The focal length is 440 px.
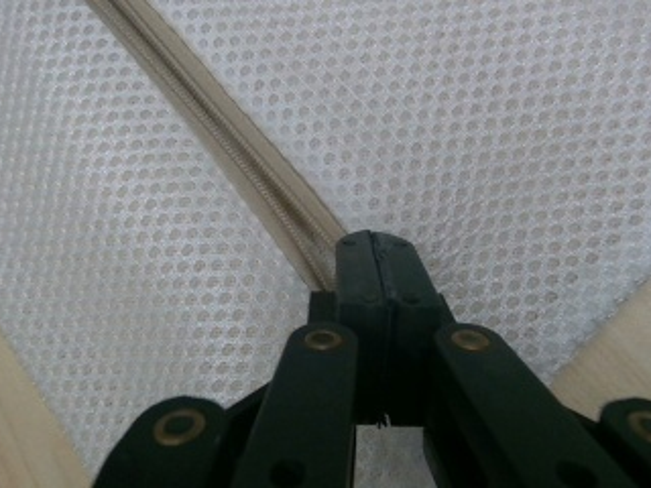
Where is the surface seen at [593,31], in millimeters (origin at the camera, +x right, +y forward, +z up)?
(68, 110, 54)

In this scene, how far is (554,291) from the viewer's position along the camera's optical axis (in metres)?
0.104

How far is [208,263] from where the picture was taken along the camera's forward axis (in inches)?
4.56

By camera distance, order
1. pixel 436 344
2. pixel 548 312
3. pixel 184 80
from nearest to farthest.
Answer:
pixel 436 344 → pixel 548 312 → pixel 184 80

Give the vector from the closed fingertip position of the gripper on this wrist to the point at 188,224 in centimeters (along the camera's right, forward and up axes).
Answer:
(-4.7, 0.6, 1.2)

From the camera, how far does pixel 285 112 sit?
0.119m

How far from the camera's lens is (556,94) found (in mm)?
109

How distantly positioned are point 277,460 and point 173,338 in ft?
0.252

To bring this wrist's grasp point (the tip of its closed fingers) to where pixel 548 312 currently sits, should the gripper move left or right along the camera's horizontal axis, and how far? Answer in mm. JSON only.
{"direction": "right", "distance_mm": 42}

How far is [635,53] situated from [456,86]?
0.144ft

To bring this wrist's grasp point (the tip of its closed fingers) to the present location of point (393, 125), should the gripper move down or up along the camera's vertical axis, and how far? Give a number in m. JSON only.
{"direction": "up", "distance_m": 0.037}

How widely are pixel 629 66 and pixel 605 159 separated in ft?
0.080

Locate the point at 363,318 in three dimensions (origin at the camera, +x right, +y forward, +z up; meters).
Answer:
(0.006, 0.075, -0.013)

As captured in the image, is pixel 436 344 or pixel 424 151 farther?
pixel 424 151

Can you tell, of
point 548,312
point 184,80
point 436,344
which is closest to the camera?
point 436,344

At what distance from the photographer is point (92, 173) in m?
0.125

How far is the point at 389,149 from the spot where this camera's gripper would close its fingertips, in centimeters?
3.1

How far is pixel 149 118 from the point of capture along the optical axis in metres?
0.125

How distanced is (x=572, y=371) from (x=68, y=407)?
12.9 centimetres

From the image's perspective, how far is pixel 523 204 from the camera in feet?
0.350

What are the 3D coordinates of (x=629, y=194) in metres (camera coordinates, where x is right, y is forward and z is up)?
(0.073, 0.104, 0.012)

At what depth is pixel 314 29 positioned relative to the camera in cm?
12.1

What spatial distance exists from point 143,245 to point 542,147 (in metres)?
0.106

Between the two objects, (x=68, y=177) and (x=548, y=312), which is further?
(x=68, y=177)

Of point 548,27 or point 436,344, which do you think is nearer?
point 436,344

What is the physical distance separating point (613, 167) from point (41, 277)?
153 mm

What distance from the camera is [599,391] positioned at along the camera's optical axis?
4.01 inches
